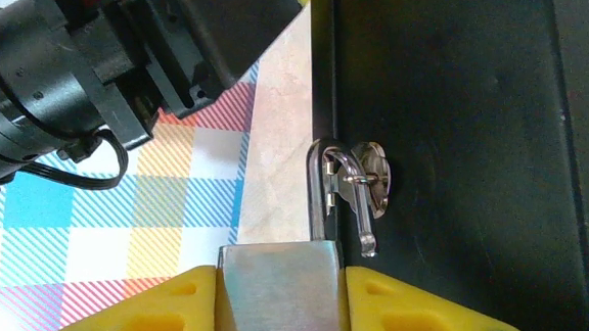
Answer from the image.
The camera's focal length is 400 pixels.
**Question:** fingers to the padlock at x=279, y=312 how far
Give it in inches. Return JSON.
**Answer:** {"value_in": 0.6}

